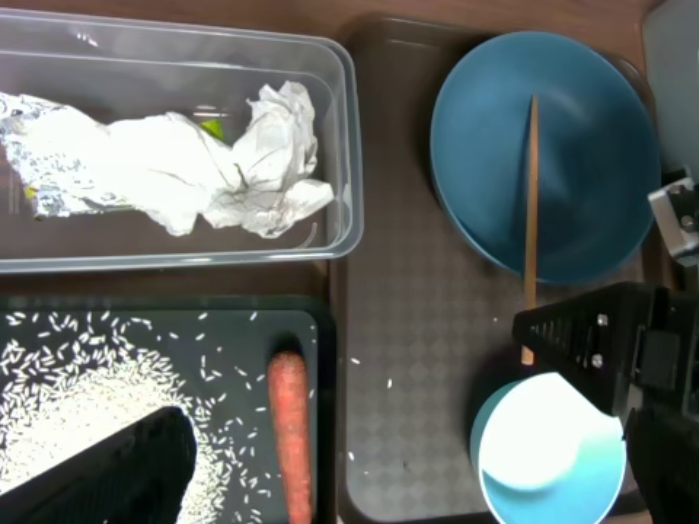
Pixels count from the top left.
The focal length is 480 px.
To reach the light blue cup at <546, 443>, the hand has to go right.
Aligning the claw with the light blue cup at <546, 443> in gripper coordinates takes 11.7 centimetres to the right and 23.4 centimetres down.
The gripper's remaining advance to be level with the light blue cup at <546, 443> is 21.5 centimetres.
